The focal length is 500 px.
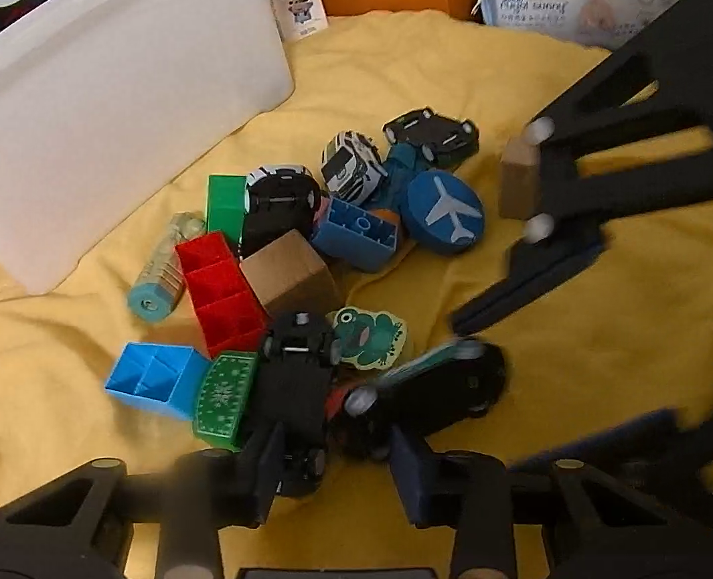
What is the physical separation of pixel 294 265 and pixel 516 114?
164mm

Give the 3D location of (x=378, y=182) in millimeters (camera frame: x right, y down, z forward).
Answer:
(10, -48, 220)

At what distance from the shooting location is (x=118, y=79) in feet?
0.78

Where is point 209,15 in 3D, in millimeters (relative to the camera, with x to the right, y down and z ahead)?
(-86, -167, 261)

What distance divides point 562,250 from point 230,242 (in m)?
0.15

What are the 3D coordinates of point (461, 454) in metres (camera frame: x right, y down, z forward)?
(0.024, 0.036, 0.105)

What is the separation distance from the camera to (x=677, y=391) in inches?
5.91

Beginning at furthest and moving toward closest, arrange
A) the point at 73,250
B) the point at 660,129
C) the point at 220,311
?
the point at 73,250, the point at 220,311, the point at 660,129

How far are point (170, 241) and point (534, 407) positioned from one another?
184 mm

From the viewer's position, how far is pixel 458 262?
0.694 ft

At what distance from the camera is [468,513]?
7.8 cm

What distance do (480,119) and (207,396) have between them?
8.21 inches

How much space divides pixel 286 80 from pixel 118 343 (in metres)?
0.22

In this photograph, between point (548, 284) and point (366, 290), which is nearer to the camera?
point (548, 284)

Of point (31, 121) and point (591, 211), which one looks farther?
point (31, 121)

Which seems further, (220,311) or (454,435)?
(220,311)

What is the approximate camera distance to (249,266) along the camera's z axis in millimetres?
200

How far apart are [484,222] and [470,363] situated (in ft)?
0.28

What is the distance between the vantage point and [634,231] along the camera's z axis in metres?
0.20

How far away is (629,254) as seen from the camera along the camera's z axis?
194mm

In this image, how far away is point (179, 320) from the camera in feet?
0.74

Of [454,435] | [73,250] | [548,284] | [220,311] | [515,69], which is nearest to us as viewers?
[548,284]

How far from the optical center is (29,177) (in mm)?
224
